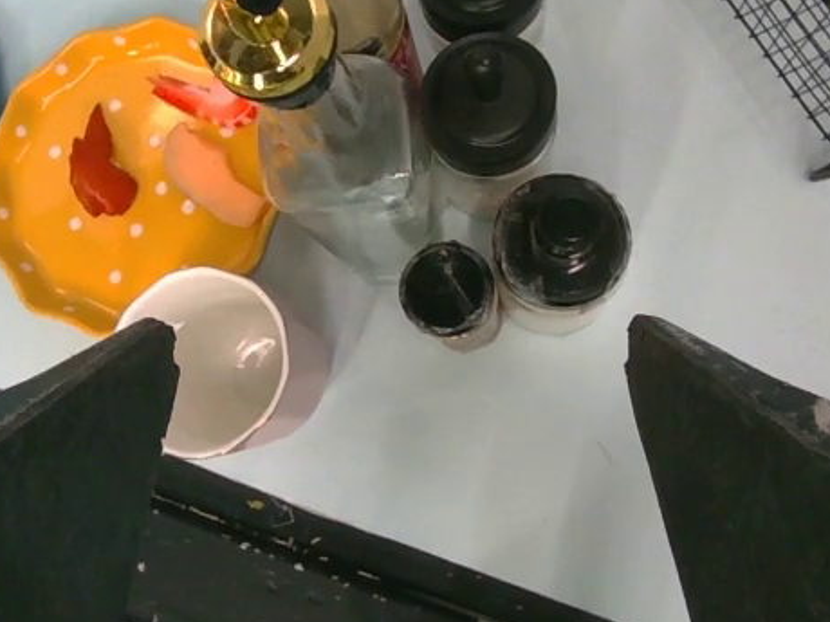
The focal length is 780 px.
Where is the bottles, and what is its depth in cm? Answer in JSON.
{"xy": [325, 78], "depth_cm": 20.4}
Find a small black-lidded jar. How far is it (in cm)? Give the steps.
Position in the image: (558, 242)
Edge pixels: (561, 173), (561, 314)
Apparent size = 314 - 173 = 141 px
Real size ≈ 6.0 cm
Depth = focal length * real size / apparent size = 780 * 6.0 / 141 = 33.2 cm
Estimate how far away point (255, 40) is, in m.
0.184
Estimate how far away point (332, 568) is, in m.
0.419
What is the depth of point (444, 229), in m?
0.446
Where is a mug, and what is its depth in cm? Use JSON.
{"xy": [215, 357], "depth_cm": 39.3}
